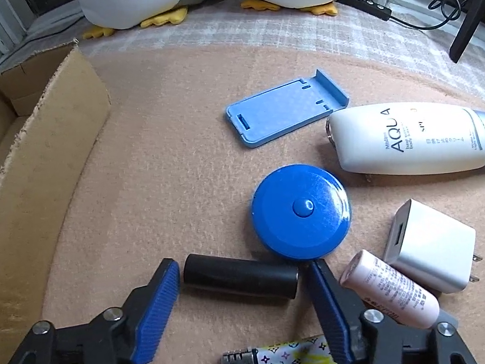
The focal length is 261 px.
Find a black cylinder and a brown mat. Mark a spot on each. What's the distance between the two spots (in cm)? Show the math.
Black cylinder: pixel (240, 275), depth ≈ 11.1 cm
Brown mat: pixel (164, 139), depth ≈ 16.3 cm
Offset in the image plane ≈ 8.8 cm
Depth offset = 16.3 − 11.1 = 5.2 cm
Distance = √(offset in the image plane² + depth offset²) = √(8.8² + 5.2²) = 10.2 cm
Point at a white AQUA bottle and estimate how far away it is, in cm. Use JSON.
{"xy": [415, 139], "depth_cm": 11.8}
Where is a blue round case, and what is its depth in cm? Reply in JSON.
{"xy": [300, 217], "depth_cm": 12.0}
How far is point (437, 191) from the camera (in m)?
0.130
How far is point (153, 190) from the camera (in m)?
0.149
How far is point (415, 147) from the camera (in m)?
0.118
